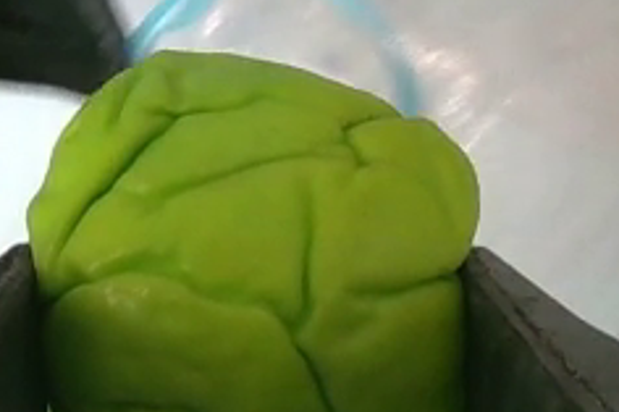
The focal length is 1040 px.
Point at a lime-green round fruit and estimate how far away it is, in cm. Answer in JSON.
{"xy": [255, 287], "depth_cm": 12.9}
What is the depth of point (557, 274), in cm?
37.7
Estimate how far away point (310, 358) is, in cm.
12.7
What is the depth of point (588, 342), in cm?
10.9
